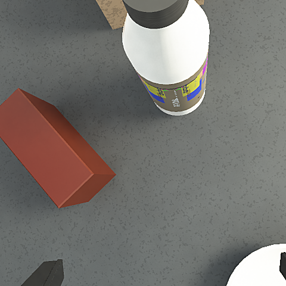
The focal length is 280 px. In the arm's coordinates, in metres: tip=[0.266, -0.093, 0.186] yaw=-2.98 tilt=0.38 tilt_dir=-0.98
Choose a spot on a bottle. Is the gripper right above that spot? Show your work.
Bottle: at (169, 50)
Where the gripper would land: (184, 226)
Offset right in the picture ~ 0.000 m
Offset up in the picture ~ 0.106 m
Picture right, in the arm's axes = (cos(yaw), sin(yaw)) = (cos(-2.98), sin(-2.98)) = (-0.987, -0.161)
Picture up, in the arm's axes = (-sin(yaw), cos(yaw)) = (0.161, -0.987)
Move = offset right * picture right + offset up * picture up = 0.000 * (-0.987, -0.161) + 0.106 * (0.161, -0.987) = (0.017, -0.105) m
New position = tip + move = (0.266, -0.093) + (0.017, -0.105) = (0.283, -0.198) m
Length of the move = sqrt(0.017**2 + (-0.105)**2) = 0.106 m
Lined up (within 0.02 m)? 0.106 >= 0.02, so no
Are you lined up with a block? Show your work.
Block: at (50, 149)
Where the gripper would land: (184, 226)
Offset right in the picture ~ -0.096 m
Offset up in the picture ~ 0.065 m
Picture right, in the arm's axes = (cos(yaw), sin(yaw)) = (cos(-2.98), sin(-2.98)) = (-0.987, -0.161)
Picture up, in the arm's axes = (-sin(yaw), cos(yaw)) = (0.161, -0.987)
Move = offset right * picture right + offset up * picture up = -0.096 * (-0.987, -0.161) + 0.065 * (0.161, -0.987) = (0.105, -0.049) m
New position = tip + move = (0.266, -0.093) + (0.105, -0.049) = (0.371, -0.142) m
Length of the move = sqrt(0.105**2 + (-0.049)**2) = 0.116 m
Lined up (within 0.02 m)? 0.116 >= 0.02, so no
